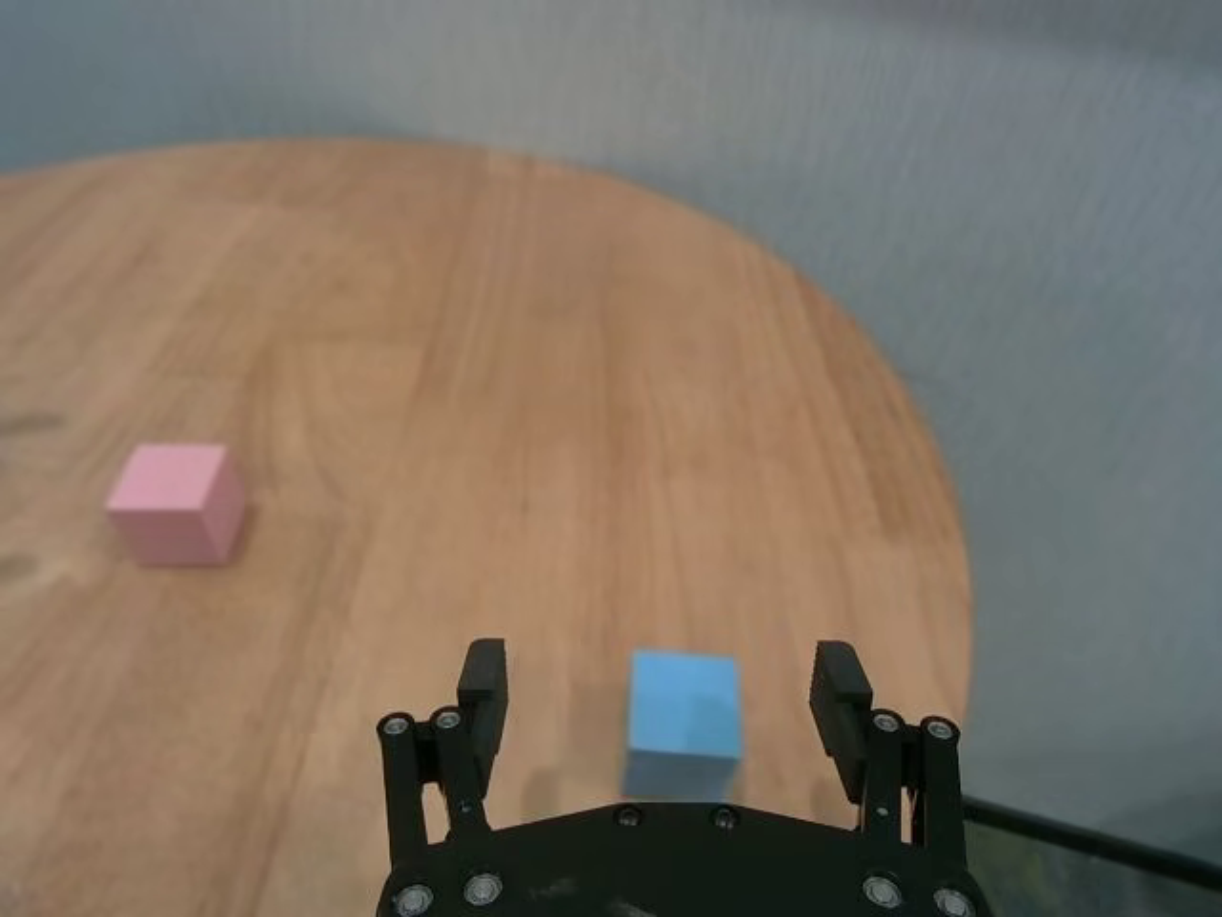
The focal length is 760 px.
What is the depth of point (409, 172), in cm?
49.7
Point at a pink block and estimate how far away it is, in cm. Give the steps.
Location: (176, 505)
Edge pixels: (175, 446), (175, 564)
Apparent size = 564 - 446 = 118 px
Actual size ~ 4.1 cm
Depth = focal length * actual size / apparent size = 760 * 4.1 / 118 = 26.4 cm
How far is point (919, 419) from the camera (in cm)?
34.5
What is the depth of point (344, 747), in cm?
21.8
